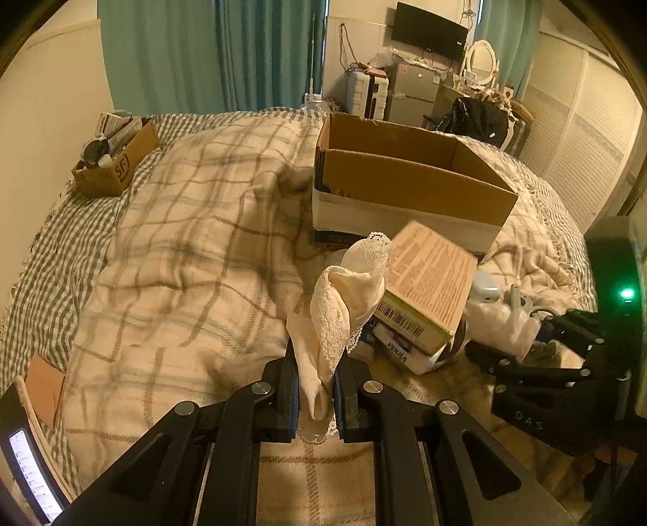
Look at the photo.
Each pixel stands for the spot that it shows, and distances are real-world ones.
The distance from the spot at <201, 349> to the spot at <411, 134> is 39.2 centimetres.
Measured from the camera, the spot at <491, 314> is 15.5 centimetres away.
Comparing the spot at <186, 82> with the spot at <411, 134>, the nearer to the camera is the spot at <411, 134>.
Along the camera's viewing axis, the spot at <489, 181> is 23.9 centimetres out.
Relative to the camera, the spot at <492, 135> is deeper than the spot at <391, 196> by 81.0 centimetres.
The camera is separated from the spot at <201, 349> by 16.5 centimetres.
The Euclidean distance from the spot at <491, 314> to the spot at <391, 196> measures 13.5 centimetres.
